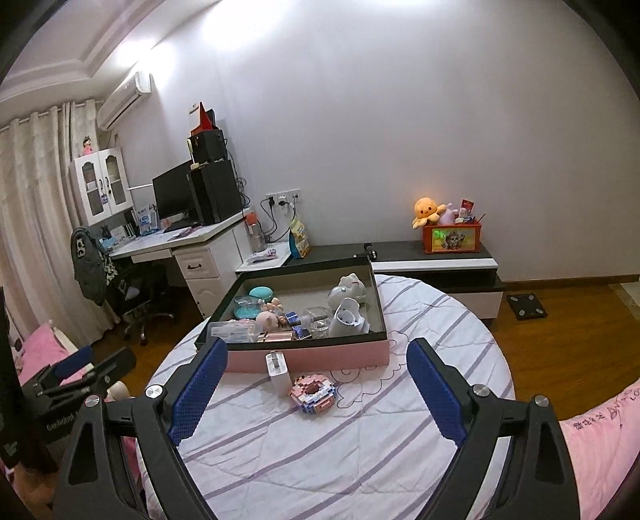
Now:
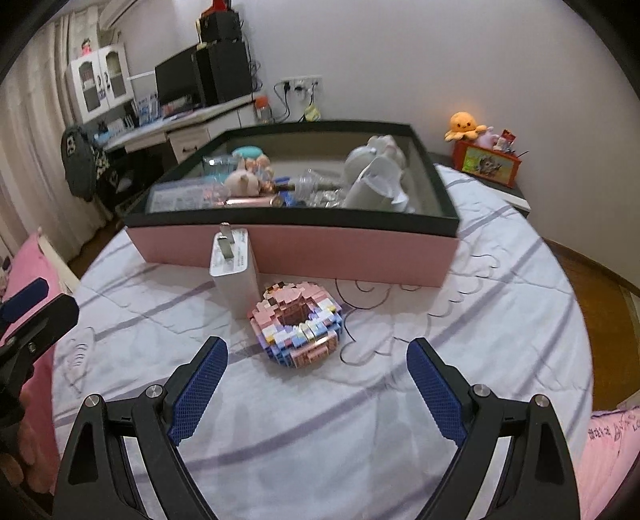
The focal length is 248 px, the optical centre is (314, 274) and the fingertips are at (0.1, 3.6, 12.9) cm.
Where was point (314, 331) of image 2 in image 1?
[322, 394]
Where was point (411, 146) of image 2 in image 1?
[369, 272]
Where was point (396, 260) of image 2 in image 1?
[359, 356]
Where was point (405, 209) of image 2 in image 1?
[362, 328]
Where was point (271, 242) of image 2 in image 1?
[294, 356]
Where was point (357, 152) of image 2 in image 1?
[334, 291]
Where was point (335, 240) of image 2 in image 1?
[327, 352]
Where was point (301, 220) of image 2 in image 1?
[308, 345]
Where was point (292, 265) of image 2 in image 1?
[306, 367]
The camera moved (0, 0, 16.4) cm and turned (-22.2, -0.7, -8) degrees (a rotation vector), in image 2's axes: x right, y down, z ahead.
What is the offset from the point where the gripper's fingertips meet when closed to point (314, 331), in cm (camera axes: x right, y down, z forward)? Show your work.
Same point in image 1: (322, 394)
Lens distortion: too large to triangulate
Depth by eye: about 12.8 cm
Right of the camera = (x - centre x) * depth / focal length = (314 - 314) * 12.8 / 248 = 0.0 cm
Down from the camera = (y - centre y) * depth / focal length = (331 - 274) * 12.8 / 248 = 2.9 cm
From the fingertips = (right, down, depth) - fingertips = (0.0, 2.9, 12.8) - (0.1, 3.6, 12.9) = (-0.1, -0.7, -0.1) cm
If I closed now, would that point be between the fingertips? yes
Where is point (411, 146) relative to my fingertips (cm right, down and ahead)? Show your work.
Same point in image 1: (369, 272)
Lens distortion: too large to triangulate
Depth by eye: about 26.5 cm
Right of the camera: about 12.2 cm
Down from the camera: about -16.2 cm
From the fingertips = (right, down, depth) - fingertips = (12.2, -16.2, 26.5) - (0.1, 3.6, 12.9) = (12.1, -19.8, 13.6) cm
If I closed now, would that point be between the fingertips? no
